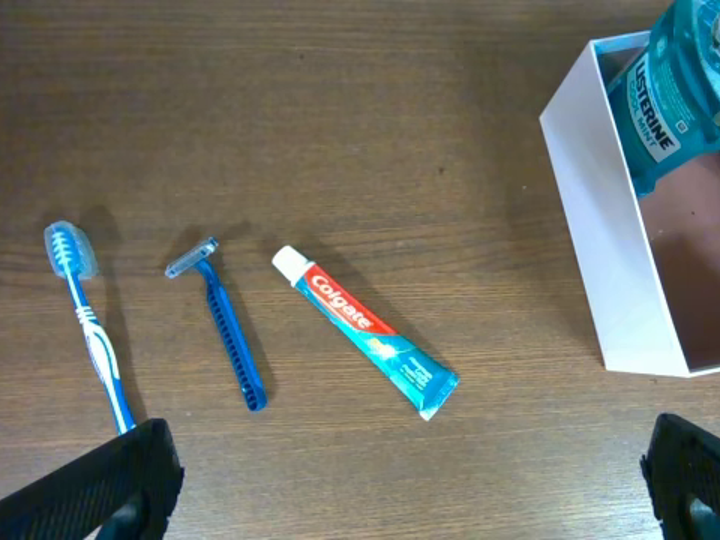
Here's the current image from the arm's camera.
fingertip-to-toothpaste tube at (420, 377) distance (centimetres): 22.2
